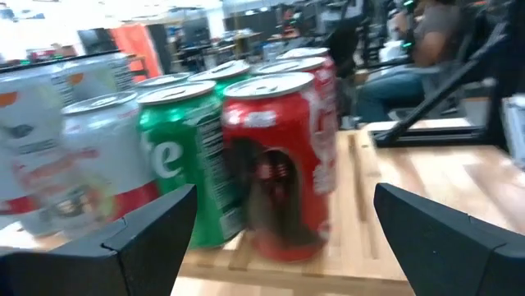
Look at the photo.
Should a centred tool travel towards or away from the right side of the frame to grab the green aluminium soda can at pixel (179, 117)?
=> away from
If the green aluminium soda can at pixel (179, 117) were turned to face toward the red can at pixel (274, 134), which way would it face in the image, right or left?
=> right
